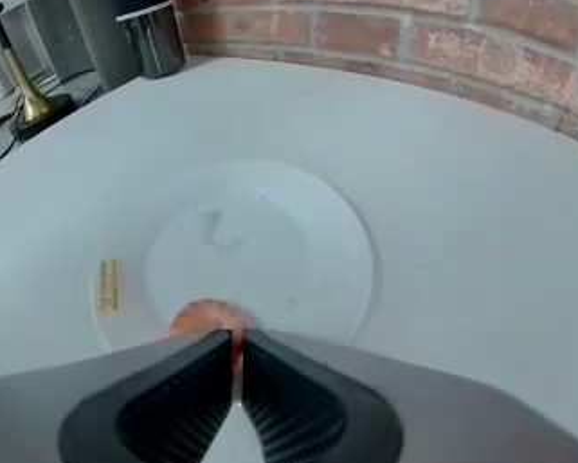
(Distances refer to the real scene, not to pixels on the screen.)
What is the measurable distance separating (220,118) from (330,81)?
14.6cm

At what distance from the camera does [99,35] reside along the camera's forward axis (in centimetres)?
32.3

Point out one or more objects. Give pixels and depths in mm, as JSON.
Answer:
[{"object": "small yellowish scrap", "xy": [108, 281], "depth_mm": 138}, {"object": "white plate", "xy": [261, 236], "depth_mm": 159}, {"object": "shrimp", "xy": [206, 317], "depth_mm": 118}]

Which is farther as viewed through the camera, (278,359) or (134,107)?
(134,107)

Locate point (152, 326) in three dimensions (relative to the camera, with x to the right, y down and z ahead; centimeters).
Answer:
(-6.6, 5.0, 12.3)

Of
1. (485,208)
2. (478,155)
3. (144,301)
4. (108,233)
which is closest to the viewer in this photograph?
(144,301)

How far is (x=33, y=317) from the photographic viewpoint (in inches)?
4.83

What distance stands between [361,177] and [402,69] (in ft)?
0.65

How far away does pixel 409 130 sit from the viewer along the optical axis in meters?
0.24

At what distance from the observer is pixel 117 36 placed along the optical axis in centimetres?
35.3

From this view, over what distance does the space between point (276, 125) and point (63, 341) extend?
0.786ft

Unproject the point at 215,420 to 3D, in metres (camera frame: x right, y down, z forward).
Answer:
(-0.025, 0.074, 0.094)

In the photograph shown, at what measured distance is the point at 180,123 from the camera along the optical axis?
0.26m

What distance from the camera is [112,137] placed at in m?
0.25

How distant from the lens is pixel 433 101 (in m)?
0.28

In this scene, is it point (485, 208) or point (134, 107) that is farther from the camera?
point (134, 107)

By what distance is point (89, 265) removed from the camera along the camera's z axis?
149 mm

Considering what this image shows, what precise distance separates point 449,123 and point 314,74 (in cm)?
17.6
